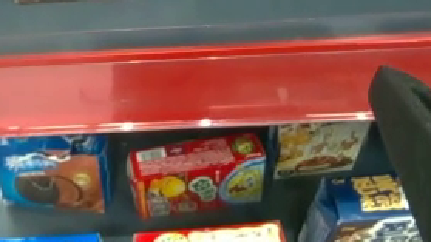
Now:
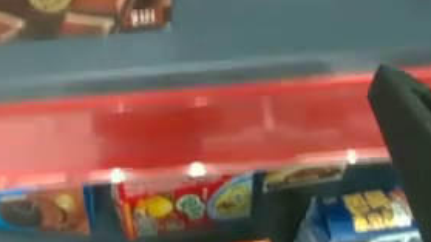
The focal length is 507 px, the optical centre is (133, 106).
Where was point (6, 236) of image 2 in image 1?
[24, 211]
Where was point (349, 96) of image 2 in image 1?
[359, 58]
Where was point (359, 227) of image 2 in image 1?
[366, 208]
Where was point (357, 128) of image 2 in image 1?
[363, 89]
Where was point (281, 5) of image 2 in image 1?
out of view
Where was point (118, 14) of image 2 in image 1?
out of view
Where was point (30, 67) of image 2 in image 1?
[63, 23]
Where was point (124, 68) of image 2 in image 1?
[149, 26]
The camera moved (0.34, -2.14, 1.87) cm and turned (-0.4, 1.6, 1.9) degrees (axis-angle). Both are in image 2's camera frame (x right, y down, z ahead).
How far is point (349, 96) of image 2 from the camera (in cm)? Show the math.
In image 1: (359, 58)
Lens distortion: small
Without the rotation = (359, 58) rotated by (0.4, -1.6, -1.9) degrees = (341, 48)
Shift in y = 48 - 96 = -48 px
Pixels from centre = 48 - 106 = -58 px
Depth = (focal length · move down - pixels from centre · move ahead) / shift = (507 · (-2.14) - (-58) · 1.87) / (-48) = (-1084.98 - (-108.46)) / (-48) = -976.52 / (-48) = 20.3 cm
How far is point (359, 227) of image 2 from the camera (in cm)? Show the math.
In image 1: (366, 208)
Lens distortion: small
Without the rotation = (366, 208) rotated by (0.4, -1.6, -1.9) degrees = (352, 196)
Shift in y = 196 - 227 = -31 px
Pixels from centre = 196 - 106 = 90 px
Depth = (focal length · move down - pixels from centre · move ahead) / shift = (507 · (-2.14) - 90 · 1.87) / (-31) = (-1084.98 - 168.3) / (-31) = -1253.28 / (-31) = 40.4 cm
